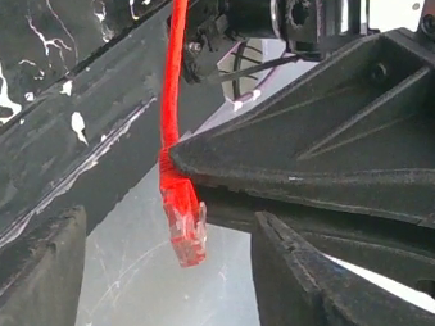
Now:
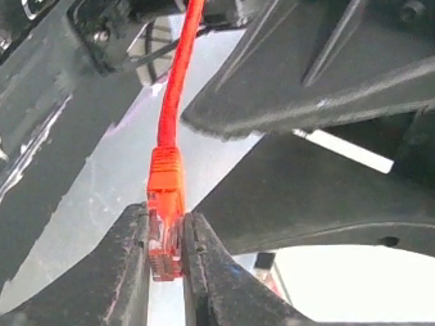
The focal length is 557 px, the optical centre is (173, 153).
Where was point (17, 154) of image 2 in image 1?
[97, 141]
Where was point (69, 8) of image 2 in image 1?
[171, 15]
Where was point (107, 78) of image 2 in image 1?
[192, 87]
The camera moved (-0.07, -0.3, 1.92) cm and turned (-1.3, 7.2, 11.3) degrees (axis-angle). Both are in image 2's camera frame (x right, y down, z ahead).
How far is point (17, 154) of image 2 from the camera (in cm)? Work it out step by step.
Match in image 1: (97, 141)
Lens distortion: small
With the camera's turn undone = (97, 141) rotated by (1.3, -7.2, -11.3) degrees = (22, 150)
Disparity in x = 22 - 17 = 5 px, too small to triangulate
Depth ≈ 42.0 cm
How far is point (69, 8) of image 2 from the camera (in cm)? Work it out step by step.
Match in image 1: (171, 15)
Lens distortion: small
With the camera's turn undone = (171, 15) rotated by (1.3, -7.2, -11.3) degrees = (72, 10)
Disparity in x = 72 - 69 = 3 px, too small to triangulate
Depth ≈ 47.1 cm
